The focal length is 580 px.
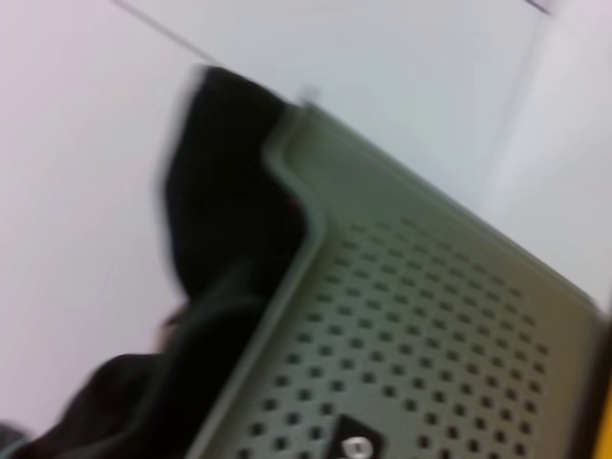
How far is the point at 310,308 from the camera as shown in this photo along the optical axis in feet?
0.775

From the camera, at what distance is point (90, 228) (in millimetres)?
494

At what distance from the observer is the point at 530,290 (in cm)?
28.5

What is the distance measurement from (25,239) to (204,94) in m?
0.293

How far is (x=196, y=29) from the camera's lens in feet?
1.972

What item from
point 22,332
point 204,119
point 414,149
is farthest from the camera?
point 414,149

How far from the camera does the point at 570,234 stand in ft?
1.796

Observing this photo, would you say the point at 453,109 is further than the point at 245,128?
Yes

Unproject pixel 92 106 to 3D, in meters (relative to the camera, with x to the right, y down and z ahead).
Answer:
(-0.188, -0.114, 0.532)

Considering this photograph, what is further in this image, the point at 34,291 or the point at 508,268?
the point at 34,291

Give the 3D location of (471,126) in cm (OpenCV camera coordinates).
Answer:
(19.5, -12.0, 66.3)

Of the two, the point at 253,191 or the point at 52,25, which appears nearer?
the point at 253,191

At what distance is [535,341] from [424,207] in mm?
82

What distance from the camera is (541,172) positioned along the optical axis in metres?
0.593

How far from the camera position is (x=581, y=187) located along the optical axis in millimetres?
548

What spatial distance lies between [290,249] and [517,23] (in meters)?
0.623

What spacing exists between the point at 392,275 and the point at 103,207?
325 millimetres

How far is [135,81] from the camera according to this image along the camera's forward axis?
55.5cm

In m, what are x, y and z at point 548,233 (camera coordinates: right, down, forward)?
(0.239, 0.002, 0.565)

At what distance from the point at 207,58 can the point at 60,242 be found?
237mm

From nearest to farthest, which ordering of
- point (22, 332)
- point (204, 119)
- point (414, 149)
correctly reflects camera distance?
point (204, 119)
point (22, 332)
point (414, 149)

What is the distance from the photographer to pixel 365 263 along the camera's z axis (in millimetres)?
255

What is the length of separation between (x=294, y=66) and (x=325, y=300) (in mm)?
430
